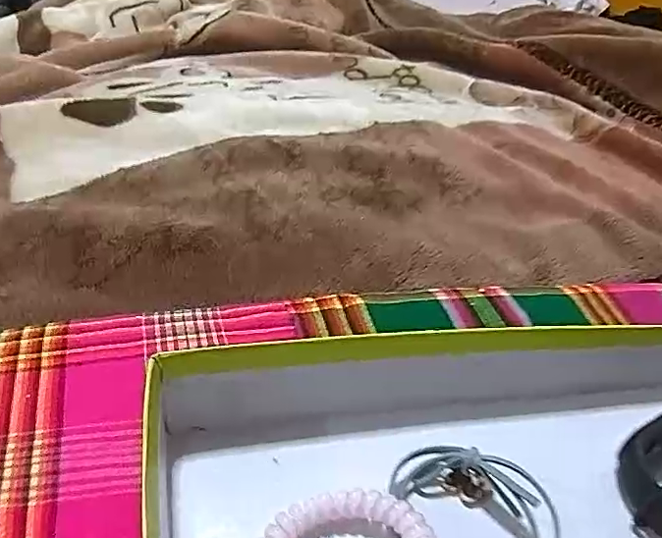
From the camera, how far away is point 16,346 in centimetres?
22.6

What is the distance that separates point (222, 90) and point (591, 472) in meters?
0.59

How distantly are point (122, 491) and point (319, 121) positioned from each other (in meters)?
0.49

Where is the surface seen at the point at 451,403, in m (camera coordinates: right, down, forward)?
(0.044, 0.048, 0.213)

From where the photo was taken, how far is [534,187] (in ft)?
1.79

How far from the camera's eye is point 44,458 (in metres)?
0.18

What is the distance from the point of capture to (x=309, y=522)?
168mm

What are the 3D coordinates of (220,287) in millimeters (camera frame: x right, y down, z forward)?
(-70, 11, 380)

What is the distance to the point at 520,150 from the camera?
2.059ft

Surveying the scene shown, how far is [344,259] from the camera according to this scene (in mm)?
414

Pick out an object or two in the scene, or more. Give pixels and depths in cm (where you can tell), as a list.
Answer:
- pink coil bracelet (404, 523)
- brown blanket (202, 165): 50.1 cm

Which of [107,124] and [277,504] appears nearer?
[277,504]

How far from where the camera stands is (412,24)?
109.7 centimetres

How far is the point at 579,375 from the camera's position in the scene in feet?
0.73

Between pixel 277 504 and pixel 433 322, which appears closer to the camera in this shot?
pixel 277 504

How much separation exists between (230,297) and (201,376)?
0.19 meters

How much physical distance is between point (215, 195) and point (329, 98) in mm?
256

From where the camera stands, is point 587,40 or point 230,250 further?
point 587,40
